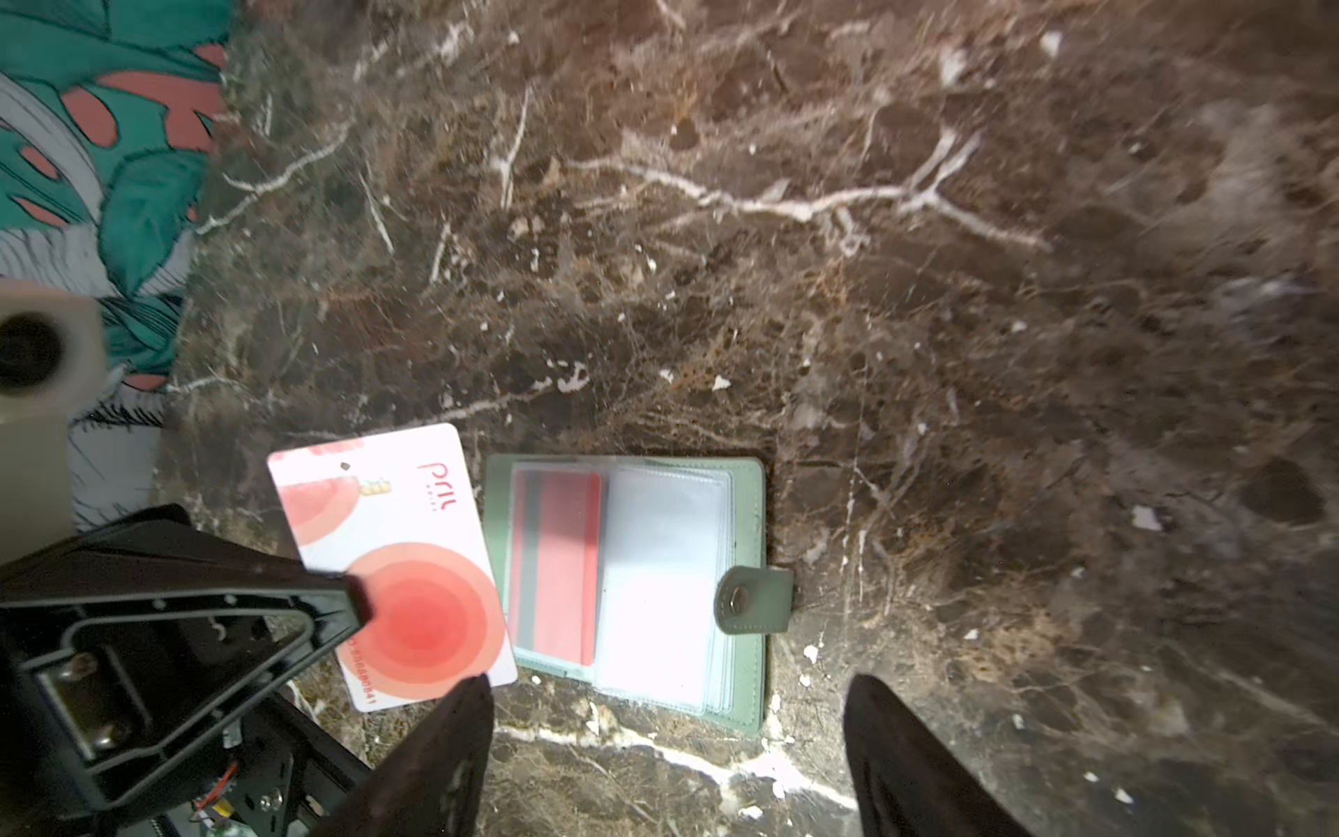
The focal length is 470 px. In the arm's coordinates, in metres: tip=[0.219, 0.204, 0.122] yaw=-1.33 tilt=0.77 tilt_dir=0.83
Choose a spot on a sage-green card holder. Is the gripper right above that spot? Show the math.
Sage-green card holder: at (644, 594)
Spot straight below the gripper: (772, 616)
Gap right in the picture ≈ -0.065 m
Gap up in the picture ≈ -0.001 m
Picture right, in the arm's axes = (cos(yaw), sin(yaw)) = (cos(-1.33), sin(-1.33)) = (0.238, -0.971)
Picture up, in the arm's axes = (-sin(yaw), cos(yaw)) = (0.971, 0.238)
Move = gap right × picture right + gap up × picture up = -0.065 × (0.238, -0.971) + (-0.001) × (0.971, 0.238) = (-0.016, 0.063) m
New position = tip + move = (0.219, 0.204) + (-0.016, 0.063) = (0.203, 0.267) m
Distance to move = √((-0.016)² + 0.063²) = 0.065 m
Lined up (within 0.02 m)? 0.065 ≥ 0.02, so no
